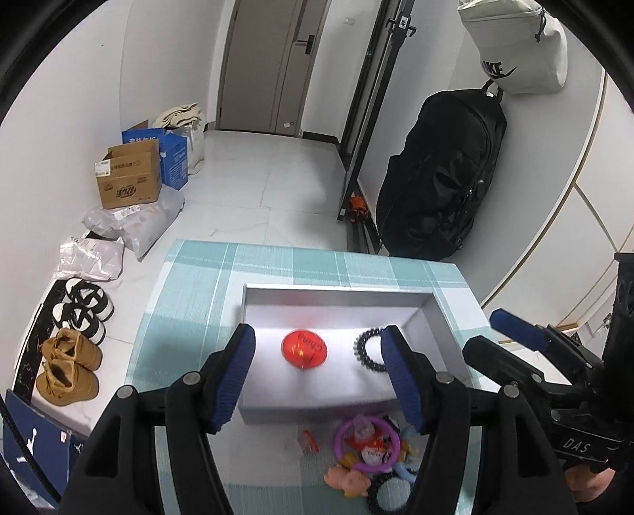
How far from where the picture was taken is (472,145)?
1.111ft

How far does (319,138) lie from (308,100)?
0.41 m

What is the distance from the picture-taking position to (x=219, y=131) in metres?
1.93

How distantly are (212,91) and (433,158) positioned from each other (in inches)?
87.81

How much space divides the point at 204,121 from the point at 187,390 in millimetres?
1579

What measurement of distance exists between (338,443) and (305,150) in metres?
2.04

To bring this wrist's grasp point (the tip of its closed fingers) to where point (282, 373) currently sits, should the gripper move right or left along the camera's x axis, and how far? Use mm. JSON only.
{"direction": "left", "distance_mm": 29}

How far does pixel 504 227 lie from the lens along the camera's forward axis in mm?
387

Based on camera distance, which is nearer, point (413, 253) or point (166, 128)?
point (413, 253)

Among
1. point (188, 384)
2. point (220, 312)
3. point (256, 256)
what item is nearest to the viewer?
point (188, 384)

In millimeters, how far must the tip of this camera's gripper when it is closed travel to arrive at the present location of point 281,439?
105

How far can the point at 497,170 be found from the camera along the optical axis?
1.281 feet

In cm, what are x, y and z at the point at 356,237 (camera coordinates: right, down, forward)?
(17.5, -14.3, 105.3)

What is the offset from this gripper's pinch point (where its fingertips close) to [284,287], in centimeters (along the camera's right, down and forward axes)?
(-2.5, -2.2, 6.1)

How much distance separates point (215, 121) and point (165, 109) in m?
0.94

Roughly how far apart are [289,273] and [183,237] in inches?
30.90

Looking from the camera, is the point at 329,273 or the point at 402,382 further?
the point at 329,273

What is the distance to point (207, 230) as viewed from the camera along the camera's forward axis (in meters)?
0.94

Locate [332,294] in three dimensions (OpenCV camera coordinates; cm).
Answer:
(1.4, 2.0, 20.5)

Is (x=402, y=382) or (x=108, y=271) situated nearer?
(x=402, y=382)

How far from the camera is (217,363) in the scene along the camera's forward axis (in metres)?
0.08

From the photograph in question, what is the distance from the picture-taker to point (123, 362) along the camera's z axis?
489mm

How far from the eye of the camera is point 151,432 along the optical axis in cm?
5.3

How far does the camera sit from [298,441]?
0.16 m

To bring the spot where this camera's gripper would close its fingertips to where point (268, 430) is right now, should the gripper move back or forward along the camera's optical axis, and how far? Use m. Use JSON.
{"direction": "forward", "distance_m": 0.030}

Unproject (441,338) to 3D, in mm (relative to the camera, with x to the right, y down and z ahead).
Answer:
(118, 64, 203)

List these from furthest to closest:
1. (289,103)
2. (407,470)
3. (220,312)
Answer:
(289,103) > (220,312) > (407,470)
